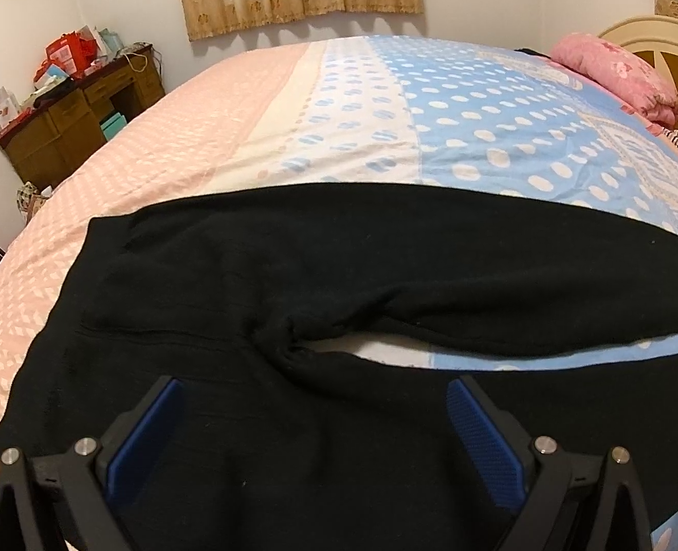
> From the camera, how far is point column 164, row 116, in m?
0.519 metres
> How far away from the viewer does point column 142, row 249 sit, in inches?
9.6 inches
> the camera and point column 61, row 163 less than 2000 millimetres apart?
Yes
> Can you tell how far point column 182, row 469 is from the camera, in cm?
12.2 centimetres
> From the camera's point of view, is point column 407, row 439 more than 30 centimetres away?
No
